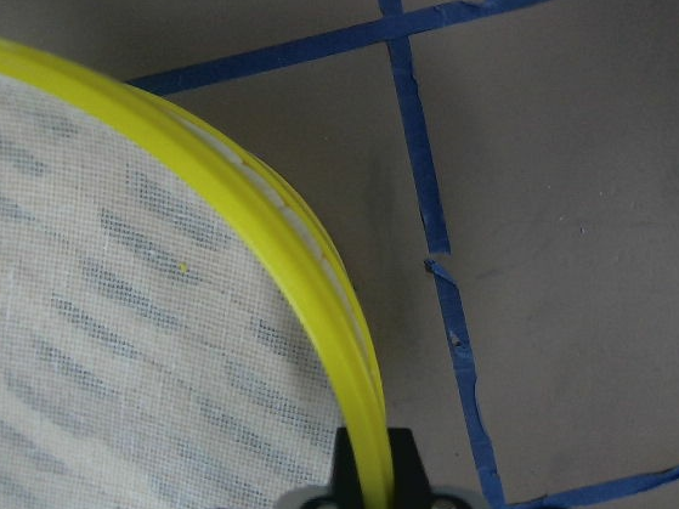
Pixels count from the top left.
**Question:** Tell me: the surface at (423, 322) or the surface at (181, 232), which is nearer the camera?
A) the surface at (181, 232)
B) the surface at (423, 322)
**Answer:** A) the surface at (181, 232)

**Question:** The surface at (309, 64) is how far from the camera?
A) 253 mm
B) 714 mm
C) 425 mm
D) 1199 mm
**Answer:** A) 253 mm

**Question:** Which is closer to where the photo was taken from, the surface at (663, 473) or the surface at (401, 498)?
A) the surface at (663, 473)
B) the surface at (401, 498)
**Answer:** B) the surface at (401, 498)

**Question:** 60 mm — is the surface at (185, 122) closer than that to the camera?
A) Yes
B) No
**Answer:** B) No

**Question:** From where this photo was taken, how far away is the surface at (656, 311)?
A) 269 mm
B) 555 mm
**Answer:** A) 269 mm

